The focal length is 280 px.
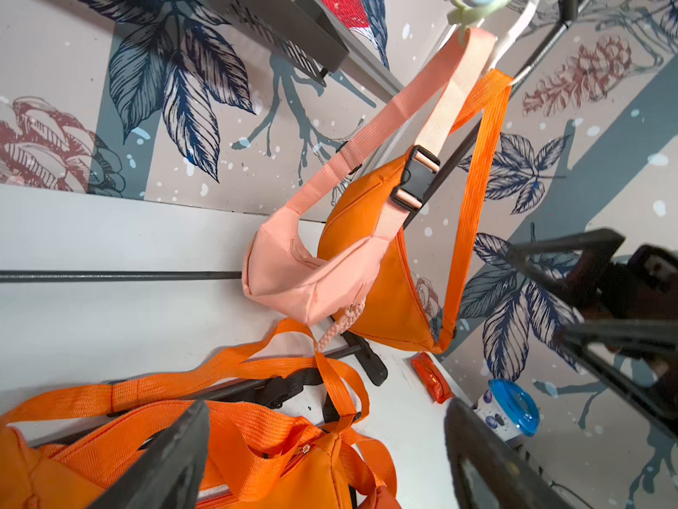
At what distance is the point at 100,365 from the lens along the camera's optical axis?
0.967 feet

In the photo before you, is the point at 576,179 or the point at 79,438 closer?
the point at 79,438

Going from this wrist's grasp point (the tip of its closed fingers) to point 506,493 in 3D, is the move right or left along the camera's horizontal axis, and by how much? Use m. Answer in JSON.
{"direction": "right", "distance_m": 0.042}

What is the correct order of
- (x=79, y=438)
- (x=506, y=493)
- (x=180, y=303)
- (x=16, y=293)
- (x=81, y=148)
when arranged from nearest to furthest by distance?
1. (x=506, y=493)
2. (x=79, y=438)
3. (x=16, y=293)
4. (x=180, y=303)
5. (x=81, y=148)

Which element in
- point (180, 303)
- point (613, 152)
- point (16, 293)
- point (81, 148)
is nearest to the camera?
point (16, 293)

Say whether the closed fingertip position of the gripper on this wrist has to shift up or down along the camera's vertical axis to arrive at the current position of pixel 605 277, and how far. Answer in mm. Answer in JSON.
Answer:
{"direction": "up", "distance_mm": 31}

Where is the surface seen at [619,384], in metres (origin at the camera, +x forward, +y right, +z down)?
(0.170, 0.157, 0.068)

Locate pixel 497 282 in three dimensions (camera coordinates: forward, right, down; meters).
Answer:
(0.675, 0.360, 0.059)

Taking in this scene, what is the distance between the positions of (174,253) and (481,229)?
654mm

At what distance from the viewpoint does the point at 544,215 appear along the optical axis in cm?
61.3

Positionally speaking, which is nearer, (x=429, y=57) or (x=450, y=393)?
(x=450, y=393)

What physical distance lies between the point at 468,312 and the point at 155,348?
2.173ft

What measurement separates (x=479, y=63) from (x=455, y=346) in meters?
0.61

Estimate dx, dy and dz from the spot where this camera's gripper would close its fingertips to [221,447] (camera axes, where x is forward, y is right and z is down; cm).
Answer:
(17.9, -11.0, 12.6)

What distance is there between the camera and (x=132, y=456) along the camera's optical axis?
0.25m

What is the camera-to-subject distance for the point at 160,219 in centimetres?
50.4

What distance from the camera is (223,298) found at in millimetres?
458

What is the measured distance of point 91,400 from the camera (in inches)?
10.04

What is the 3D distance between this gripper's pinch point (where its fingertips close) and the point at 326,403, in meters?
0.36

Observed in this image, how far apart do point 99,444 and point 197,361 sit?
0.442 feet

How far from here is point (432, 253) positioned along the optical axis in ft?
2.53

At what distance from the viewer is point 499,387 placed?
1.874ft

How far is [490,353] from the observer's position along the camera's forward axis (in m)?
0.69

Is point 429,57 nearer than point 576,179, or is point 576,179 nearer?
point 576,179

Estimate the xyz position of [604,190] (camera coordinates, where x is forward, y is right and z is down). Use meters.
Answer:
(0.554, 0.491, -0.112)

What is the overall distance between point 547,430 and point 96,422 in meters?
0.79

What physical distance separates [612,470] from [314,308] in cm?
67.4
